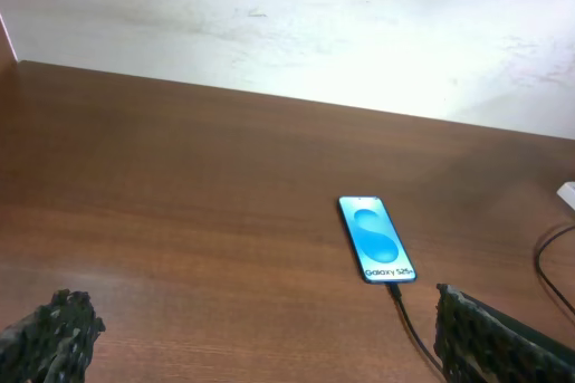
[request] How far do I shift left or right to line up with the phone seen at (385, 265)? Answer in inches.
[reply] 6 in to the right
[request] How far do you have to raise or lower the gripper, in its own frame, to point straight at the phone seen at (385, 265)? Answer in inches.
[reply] 10 in down
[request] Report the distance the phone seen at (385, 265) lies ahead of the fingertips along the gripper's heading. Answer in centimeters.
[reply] 33 cm
